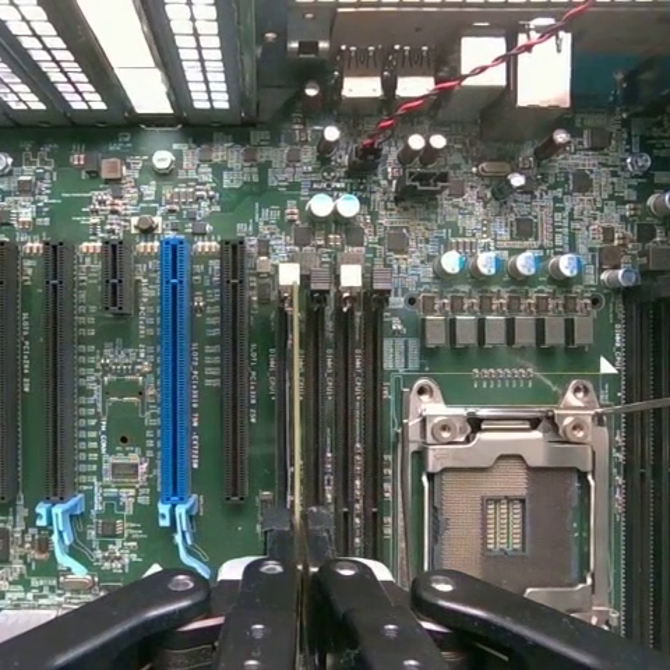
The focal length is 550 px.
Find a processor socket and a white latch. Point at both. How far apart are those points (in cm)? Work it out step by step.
Processor socket: at (505, 518), depth ≈ 19.4 cm
White latch: at (289, 274), depth ≈ 17.8 cm
Offset across the image ≈ 11.5 cm
Depth offset = 19.4 - 17.8 = 1.6 cm
Straight-line distance = √(offset across the image² + depth offset²) = √(11.5² + 1.6²) = 11.6 cm
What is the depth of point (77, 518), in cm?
19.7
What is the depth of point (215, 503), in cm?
19.6
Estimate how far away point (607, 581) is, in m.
0.194
